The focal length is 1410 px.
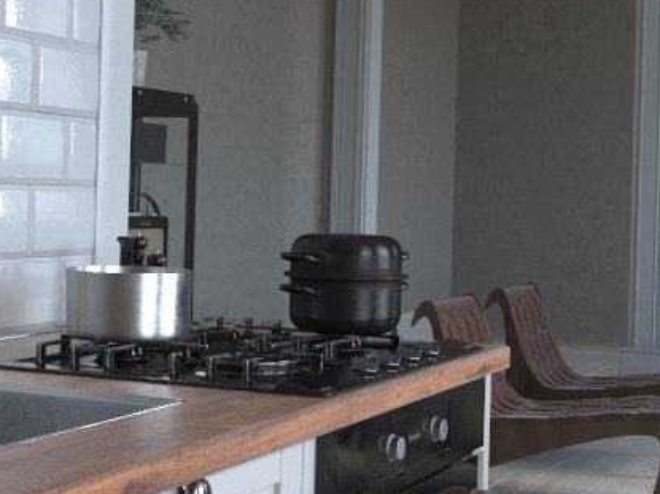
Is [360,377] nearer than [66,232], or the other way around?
[360,377]

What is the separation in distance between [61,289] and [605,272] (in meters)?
7.87

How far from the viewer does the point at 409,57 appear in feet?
31.0

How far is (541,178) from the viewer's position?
1008 cm

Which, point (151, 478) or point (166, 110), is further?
point (166, 110)

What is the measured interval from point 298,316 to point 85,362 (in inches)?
13.0

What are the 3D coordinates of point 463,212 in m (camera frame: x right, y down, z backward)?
(0.98, -0.26, -10.33)

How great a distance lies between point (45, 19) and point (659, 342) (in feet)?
18.4

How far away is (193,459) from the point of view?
136 centimetres

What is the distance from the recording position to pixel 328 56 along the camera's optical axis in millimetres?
8175

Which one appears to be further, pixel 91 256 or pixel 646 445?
pixel 646 445

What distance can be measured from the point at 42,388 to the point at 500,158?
8.68 metres

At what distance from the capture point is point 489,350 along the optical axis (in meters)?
2.24

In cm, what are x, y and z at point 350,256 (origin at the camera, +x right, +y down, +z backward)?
(3, 1, -206)

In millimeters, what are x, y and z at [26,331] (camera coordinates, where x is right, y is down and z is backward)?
(-493, 136, -2319)

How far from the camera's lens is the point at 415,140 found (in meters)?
9.61

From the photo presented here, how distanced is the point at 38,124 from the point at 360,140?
5.81m

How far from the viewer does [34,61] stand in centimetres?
232

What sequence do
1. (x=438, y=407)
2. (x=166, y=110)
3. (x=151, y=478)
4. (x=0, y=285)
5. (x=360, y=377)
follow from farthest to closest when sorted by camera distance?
(x=166, y=110)
(x=0, y=285)
(x=438, y=407)
(x=360, y=377)
(x=151, y=478)

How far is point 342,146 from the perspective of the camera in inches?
320

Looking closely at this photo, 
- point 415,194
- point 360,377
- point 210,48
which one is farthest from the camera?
point 415,194

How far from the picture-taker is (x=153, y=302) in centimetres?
192

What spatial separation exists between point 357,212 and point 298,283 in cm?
601
